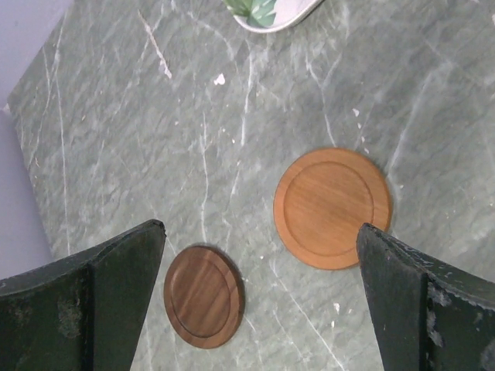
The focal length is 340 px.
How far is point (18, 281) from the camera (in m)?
0.079
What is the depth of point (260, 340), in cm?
27.4
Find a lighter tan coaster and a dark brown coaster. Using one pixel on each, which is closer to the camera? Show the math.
Lighter tan coaster: at (332, 207), depth: about 24.5 cm
Dark brown coaster: at (203, 295), depth: about 29.6 cm
Comparison: 24.5 < 29.6
Answer: lighter tan coaster
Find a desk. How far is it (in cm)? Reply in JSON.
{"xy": [448, 100], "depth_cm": 21.8}
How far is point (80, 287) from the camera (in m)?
0.085
